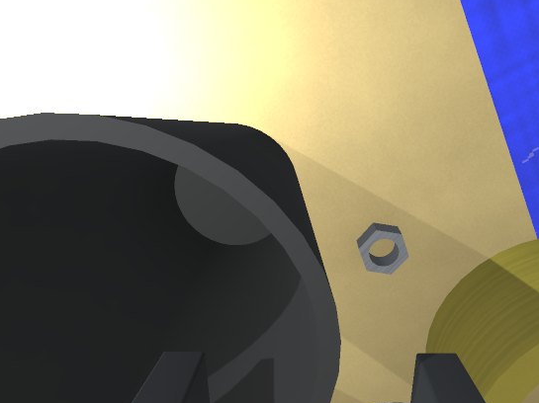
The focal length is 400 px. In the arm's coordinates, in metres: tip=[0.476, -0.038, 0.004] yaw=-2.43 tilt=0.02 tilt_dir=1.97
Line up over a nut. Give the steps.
Nut: at (387, 260)
Where the gripper would land: (313, 236)
Gap right in the picture ≈ 0.028 m
Gap up in the picture ≈ -0.007 m
Picture right, in the arm's axes = (cos(yaw), sin(yaw)) = (cos(-2.43), sin(-2.43)) = (-0.757, -0.653)
Picture up, in the arm's axes = (-sin(yaw), cos(yaw)) = (0.653, -0.757)
Move = gap right * picture right + gap up * picture up = 0.028 * (-0.757, -0.653) + (-0.007) * (0.653, -0.757) = (-0.026, -0.013) m
Goal = tip + move = (0.476, -0.038) + (-0.026, -0.013) = (0.450, -0.051) m
Length of the move = sqrt((-0.026)^2 + (-0.013)^2) = 0.029 m
Lined up before the move (within 0.02 m)? 0.029 >= 0.02, so no
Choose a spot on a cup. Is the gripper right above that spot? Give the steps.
Cup: at (135, 289)
Where the gripper would land: (313, 236)
Gap right in the picture ≈ -0.046 m
Gap up in the picture ≈ 0.002 m
Picture right, in the arm's axes = (cos(yaw), sin(yaw)) = (cos(-2.43), sin(-2.43)) = (-0.757, -0.653)
Picture up, in the arm's axes = (-sin(yaw), cos(yaw)) = (0.653, -0.757)
Move = gap right * picture right + gap up * picture up = -0.046 * (-0.757, -0.653) + 0.002 * (0.653, -0.757) = (0.036, 0.029) m
Goal = tip + move = (0.476, -0.038) + (0.036, 0.029) = (0.512, -0.009) m
Length of the move = sqrt(0.036^2 + 0.029^2) = 0.046 m
Lined up (within 0.02 m)? 0.046 >= 0.02, so no
